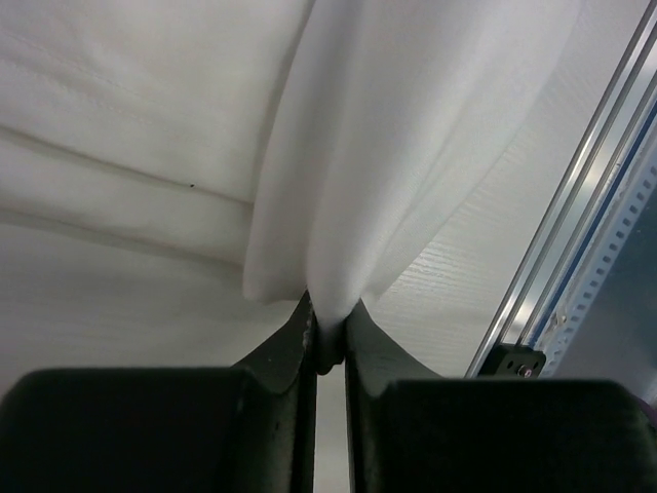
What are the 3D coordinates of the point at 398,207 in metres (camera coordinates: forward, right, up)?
(0.136, 0.022, 0.014)

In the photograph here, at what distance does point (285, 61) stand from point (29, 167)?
84 mm

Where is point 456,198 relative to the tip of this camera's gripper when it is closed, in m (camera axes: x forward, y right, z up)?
(0.036, 0.058, 0.041)

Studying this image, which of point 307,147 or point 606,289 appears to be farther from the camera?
point 606,289

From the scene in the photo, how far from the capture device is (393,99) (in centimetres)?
13.4

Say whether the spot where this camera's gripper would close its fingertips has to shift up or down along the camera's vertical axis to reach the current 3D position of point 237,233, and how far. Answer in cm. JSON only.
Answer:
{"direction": "up", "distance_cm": 2.4}

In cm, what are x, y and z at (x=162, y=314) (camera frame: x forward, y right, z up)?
(14.7, -6.3, -2.4)

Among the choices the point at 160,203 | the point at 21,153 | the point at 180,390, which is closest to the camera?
the point at 180,390

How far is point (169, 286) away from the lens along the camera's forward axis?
0.14 metres

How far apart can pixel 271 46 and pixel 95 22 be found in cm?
5.1

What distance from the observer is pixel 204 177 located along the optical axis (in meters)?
0.14

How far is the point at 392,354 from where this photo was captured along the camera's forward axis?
8.9cm

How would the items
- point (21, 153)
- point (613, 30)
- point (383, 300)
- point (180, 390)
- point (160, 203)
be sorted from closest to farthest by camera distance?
1. point (180, 390)
2. point (21, 153)
3. point (160, 203)
4. point (383, 300)
5. point (613, 30)

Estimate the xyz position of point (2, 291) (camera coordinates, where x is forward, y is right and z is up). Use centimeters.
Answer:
(11.7, -9.8, -1.3)

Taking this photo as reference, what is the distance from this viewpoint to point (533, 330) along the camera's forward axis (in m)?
0.31

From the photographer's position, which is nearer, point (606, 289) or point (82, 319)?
point (82, 319)

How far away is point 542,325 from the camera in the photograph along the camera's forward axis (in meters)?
0.31

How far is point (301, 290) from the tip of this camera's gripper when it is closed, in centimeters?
1.9

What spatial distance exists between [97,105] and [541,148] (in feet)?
0.73

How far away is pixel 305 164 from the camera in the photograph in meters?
0.14

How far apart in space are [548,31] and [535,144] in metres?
0.06

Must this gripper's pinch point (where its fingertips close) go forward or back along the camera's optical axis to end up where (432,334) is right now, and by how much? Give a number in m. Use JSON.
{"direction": "forward", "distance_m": 0.093}

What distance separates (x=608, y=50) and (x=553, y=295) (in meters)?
0.17

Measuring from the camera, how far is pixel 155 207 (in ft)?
0.43

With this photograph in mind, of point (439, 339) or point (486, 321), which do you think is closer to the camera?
point (439, 339)

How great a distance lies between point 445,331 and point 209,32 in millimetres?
203

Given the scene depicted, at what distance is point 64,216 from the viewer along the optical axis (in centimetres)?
11.9
